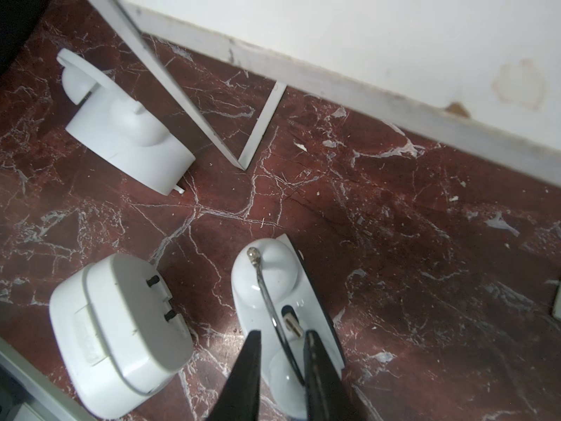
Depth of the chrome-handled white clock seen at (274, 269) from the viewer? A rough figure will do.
It's 5in away.
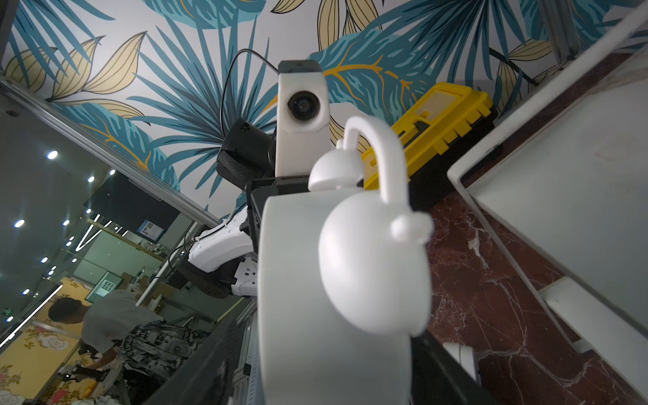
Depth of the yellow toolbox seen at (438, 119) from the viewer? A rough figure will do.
It's 19in away.
